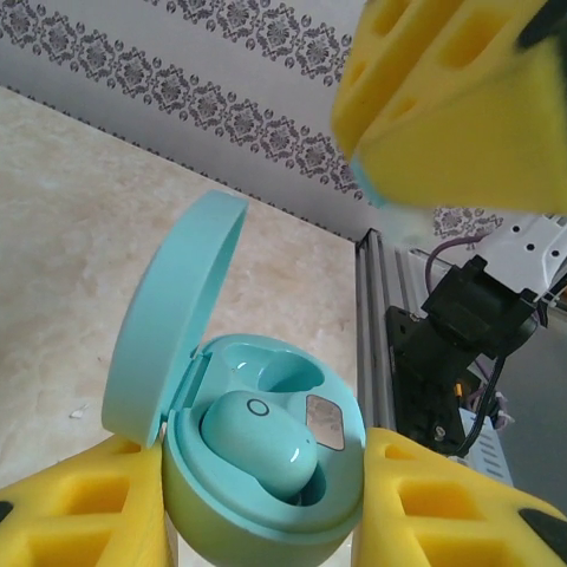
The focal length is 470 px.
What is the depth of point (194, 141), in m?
0.728
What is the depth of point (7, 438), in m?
0.287
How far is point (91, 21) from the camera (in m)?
0.660
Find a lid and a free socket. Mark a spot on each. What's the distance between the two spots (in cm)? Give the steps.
Lid: at (174, 319), depth ~ 6.9 cm
Free socket: at (271, 364), depth ~ 11.3 cm
Offset across the image ~ 2.1 cm
Depth offset = 11.3 - 6.9 = 4.4 cm
Distance = sqrt(offset across the image**2 + depth offset**2) = sqrt(2.1**2 + 4.4**2) = 4.9 cm
